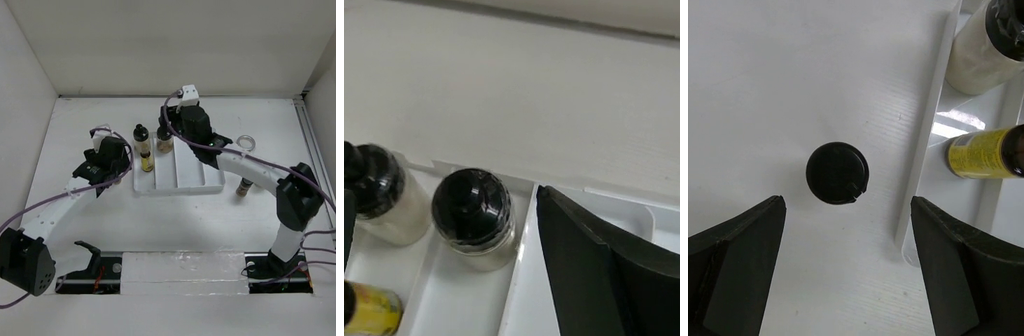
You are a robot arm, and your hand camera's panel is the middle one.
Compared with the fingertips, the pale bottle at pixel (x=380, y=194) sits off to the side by 5.3 cm left.
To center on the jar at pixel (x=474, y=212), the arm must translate right.
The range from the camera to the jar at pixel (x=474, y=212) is 25.5 cm.
